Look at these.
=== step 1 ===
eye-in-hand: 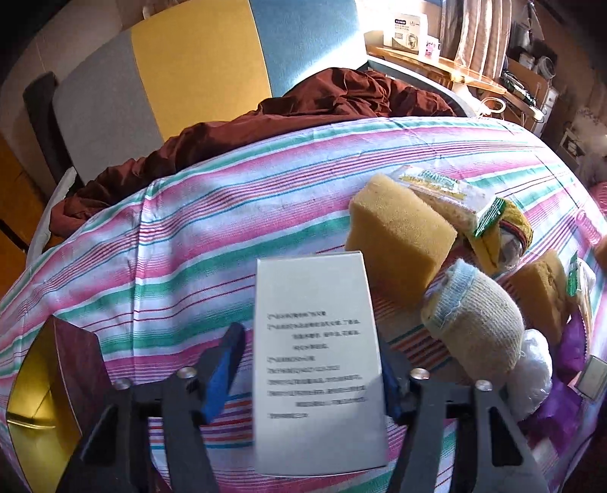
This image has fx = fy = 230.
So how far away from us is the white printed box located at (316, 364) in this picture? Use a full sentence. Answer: From the look of it, the white printed box located at (316, 364) is 0.082 m from the camera.
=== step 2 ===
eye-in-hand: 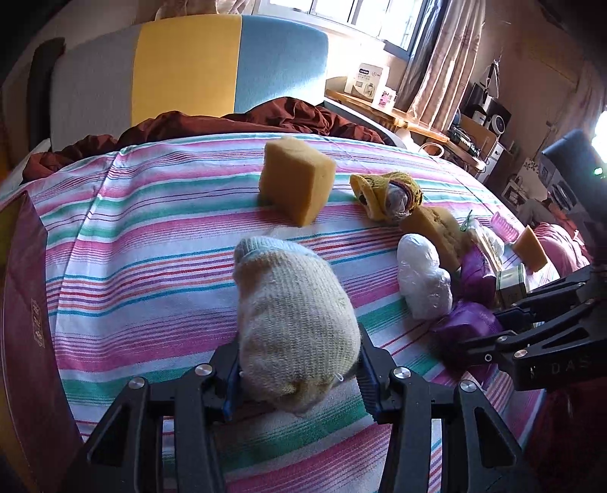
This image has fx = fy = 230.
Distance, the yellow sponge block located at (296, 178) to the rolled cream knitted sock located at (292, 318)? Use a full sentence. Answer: The 3D distance between the yellow sponge block located at (296, 178) and the rolled cream knitted sock located at (292, 318) comes to 0.131 m.
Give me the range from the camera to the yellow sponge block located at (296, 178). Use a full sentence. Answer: The photo places the yellow sponge block located at (296, 178) at a depth of 0.176 m.
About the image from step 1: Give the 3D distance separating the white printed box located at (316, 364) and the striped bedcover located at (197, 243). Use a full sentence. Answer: The white printed box located at (316, 364) and the striped bedcover located at (197, 243) sit about 0.146 m from each other.
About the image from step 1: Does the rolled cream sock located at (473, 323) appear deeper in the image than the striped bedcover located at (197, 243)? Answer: no
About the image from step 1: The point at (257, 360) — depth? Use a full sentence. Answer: Looking through the camera, the point at (257, 360) is about 0.084 m away.
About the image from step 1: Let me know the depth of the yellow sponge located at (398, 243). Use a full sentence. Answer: The yellow sponge located at (398, 243) is at a depth of 0.114 m.
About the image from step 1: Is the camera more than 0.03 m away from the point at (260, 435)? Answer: yes
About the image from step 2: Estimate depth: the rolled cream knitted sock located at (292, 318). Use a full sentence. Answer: Measured from the camera, the rolled cream knitted sock located at (292, 318) is 0.079 m away.
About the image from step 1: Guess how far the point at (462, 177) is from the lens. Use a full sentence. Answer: The range from the camera to the point at (462, 177) is 0.209 m.
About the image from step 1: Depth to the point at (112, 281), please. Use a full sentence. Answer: Seen from the camera, the point at (112, 281) lies at a depth of 0.171 m.
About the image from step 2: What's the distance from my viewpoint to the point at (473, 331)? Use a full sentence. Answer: The camera sees the point at (473, 331) at a depth of 0.117 m.
